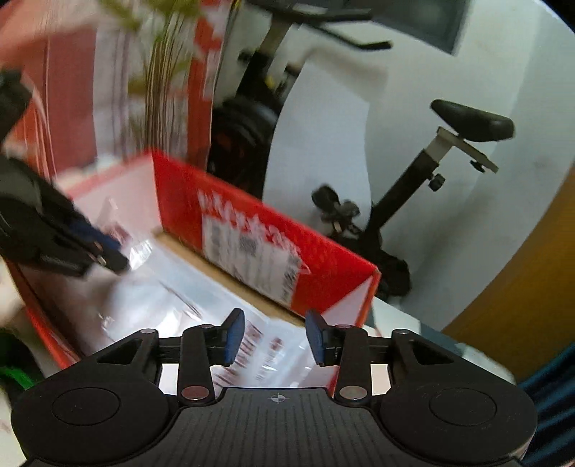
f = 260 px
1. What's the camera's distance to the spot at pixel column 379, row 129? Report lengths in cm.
87.8 cm
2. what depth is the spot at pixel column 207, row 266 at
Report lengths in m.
0.351 m
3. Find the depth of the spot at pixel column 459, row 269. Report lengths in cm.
67.5 cm
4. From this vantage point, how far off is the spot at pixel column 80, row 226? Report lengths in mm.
186 mm
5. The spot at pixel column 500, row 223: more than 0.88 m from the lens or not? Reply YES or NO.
NO
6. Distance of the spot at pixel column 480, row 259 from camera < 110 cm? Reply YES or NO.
YES
